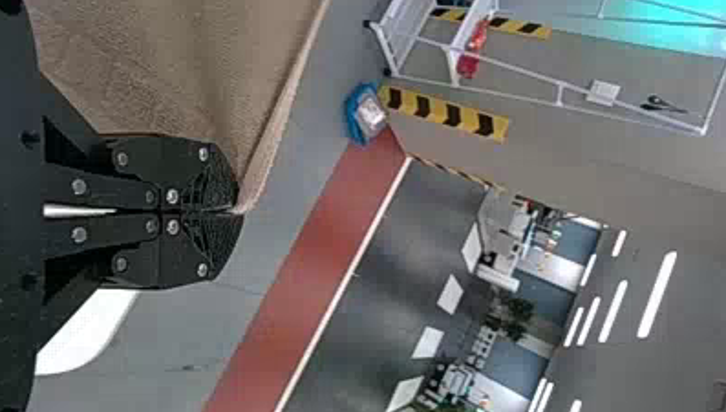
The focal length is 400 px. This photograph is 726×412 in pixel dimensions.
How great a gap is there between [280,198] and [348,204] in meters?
0.70

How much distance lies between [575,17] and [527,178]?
0.91 metres

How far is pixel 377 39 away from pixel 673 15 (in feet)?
4.95

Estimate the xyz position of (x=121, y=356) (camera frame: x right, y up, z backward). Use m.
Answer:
(-0.910, -0.567, -1.510)

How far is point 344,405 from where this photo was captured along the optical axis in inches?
165.44

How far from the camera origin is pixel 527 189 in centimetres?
251.9

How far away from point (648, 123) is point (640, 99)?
0.31 meters

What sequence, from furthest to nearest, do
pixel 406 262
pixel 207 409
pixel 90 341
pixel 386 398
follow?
pixel 386 398 → pixel 406 262 → pixel 207 409 → pixel 90 341

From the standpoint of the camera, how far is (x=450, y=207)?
16.307ft

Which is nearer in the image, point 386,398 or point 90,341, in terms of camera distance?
point 90,341

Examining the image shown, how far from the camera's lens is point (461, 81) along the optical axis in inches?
85.31

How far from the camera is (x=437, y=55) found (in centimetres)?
231.7

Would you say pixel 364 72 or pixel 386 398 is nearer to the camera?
pixel 364 72

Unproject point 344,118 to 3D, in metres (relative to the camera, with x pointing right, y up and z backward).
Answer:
(-0.100, 0.486, -2.211)

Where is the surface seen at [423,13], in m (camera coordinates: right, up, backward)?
(0.363, 1.153, -2.372)

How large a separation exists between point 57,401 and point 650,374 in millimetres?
5349

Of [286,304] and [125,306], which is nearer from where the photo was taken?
[125,306]

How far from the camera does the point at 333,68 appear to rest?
6.456 ft

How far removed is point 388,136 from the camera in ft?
9.06

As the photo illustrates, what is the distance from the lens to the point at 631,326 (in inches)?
227.20

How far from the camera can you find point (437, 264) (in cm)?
549.5

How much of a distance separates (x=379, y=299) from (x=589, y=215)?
6.922 feet

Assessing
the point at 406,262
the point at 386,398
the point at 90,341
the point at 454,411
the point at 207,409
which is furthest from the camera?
the point at 454,411
